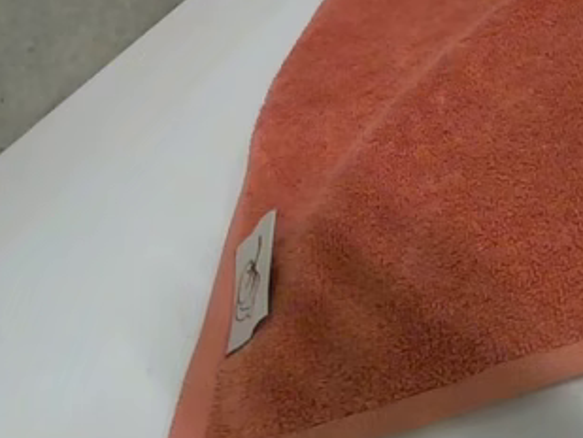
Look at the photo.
The distance from the camera to the towel at (x=546, y=185) is 0.25 m.
The range from the camera to the surface at (x=493, y=59) is 0.31 m.
The distance from the camera to the surface at (x=108, y=374) is 0.35 m.
Measured from the camera, the surface at (x=83, y=376) sits behind the surface at (x=451, y=110) by 0.05 m.
In camera coordinates, the surface at (x=100, y=48) has a depth of 0.65 m.
The camera is separated from the surface at (x=48, y=108) by 0.64 m.
